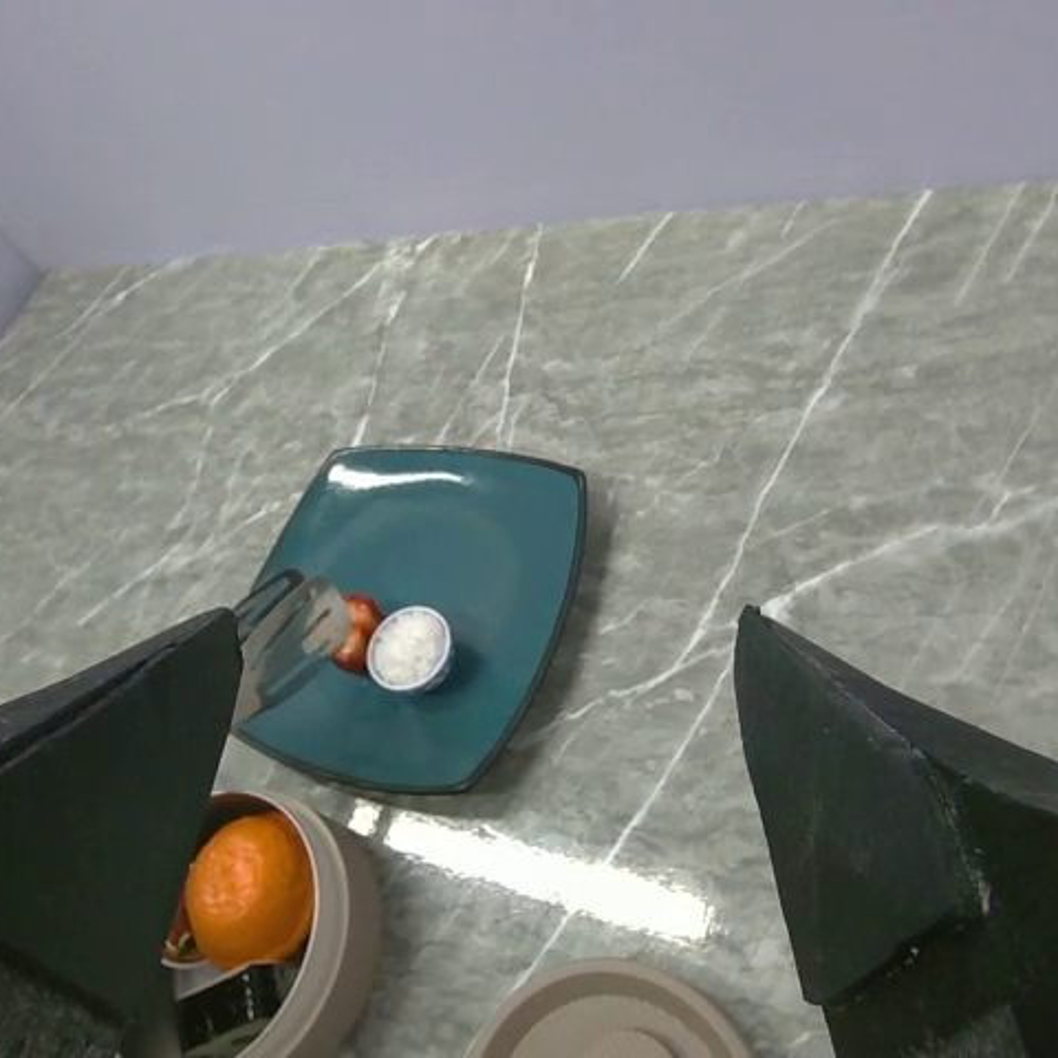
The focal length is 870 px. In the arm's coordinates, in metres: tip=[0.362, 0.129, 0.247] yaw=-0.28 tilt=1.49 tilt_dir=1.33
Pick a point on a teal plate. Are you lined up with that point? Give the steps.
Teal plate: at (468, 534)
Where the gripper would land if lowered vertically: (736, 906)
Error right in the image ≈ -0.110 m
Error up in the image ≈ 0.185 m
Image right, in the arm's axes = (cos(yaw), sin(yaw)) = (cos(-0.28), sin(-0.28)) = (0.961, -0.276)
Image up, in the arm's axes = (-sin(yaw), cos(yaw)) = (0.276, 0.961)
Move = error right × image right + error up × image up = -0.110 × (0.961, -0.276) + 0.185 × (0.276, 0.961) = (-0.055, 0.208) m
Goal = tip + move = (0.362, 0.129) + (-0.055, 0.208) = (0.307, 0.337) m
Distance to move = √((-0.055)² + 0.208²) = 0.215 m
Lined up (within 0.02 m)? 0.215 ≥ 0.02, so no
